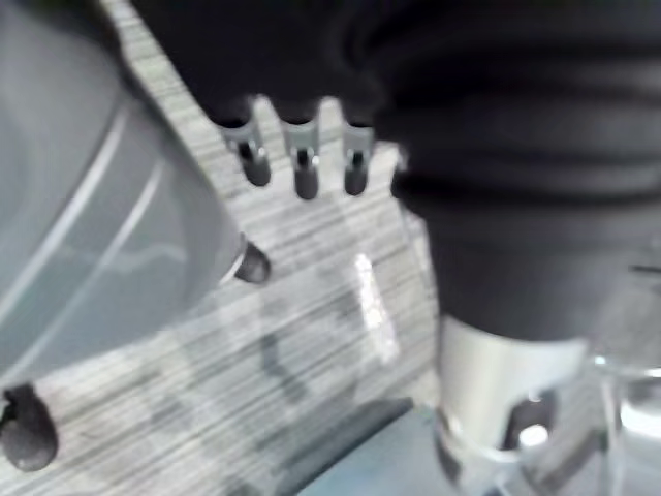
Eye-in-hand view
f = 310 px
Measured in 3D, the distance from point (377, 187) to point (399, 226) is 101 mm.
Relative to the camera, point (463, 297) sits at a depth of 64 mm.
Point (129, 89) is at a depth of 78 mm.
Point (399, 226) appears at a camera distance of 695 mm.
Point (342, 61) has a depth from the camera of 64 mm.
